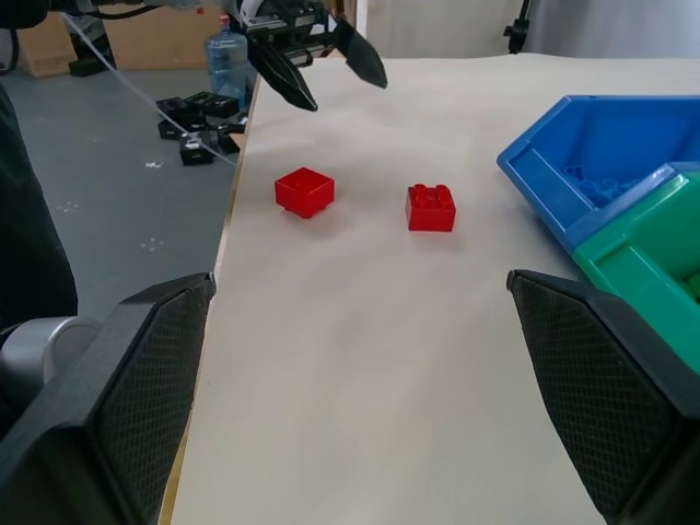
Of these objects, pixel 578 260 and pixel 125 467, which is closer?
pixel 125 467

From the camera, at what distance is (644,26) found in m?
0.91

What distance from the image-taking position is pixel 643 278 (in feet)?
0.70

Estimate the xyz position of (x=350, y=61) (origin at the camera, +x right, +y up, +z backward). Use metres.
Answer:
(0.007, 0.176, -0.381)

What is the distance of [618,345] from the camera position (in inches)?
2.60

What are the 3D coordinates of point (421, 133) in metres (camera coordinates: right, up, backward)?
(0.081, 0.130, -0.442)

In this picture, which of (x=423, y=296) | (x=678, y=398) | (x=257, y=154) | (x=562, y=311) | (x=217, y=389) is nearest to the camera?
(x=678, y=398)

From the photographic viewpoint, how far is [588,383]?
0.07 m

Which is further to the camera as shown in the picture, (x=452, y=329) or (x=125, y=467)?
(x=452, y=329)

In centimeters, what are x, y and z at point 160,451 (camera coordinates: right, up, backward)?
(-3.0, -3.1, -6.9)

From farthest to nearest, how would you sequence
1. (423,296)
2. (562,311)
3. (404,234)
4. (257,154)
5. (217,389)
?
(257,154) → (404,234) → (423,296) → (217,389) → (562,311)

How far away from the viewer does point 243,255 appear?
285mm

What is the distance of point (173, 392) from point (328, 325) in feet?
0.54

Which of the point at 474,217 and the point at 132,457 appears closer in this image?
the point at 132,457

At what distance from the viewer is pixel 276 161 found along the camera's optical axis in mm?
387

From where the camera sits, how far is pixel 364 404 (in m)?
0.20

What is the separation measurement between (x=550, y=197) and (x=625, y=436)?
24.2 cm

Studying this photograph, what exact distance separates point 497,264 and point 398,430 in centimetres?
13.8

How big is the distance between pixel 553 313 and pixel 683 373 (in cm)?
2.4

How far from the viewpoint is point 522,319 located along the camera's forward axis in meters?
0.10

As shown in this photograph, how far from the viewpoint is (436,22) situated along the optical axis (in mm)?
1015

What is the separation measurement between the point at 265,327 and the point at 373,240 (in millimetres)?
105

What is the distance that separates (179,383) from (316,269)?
0.20m
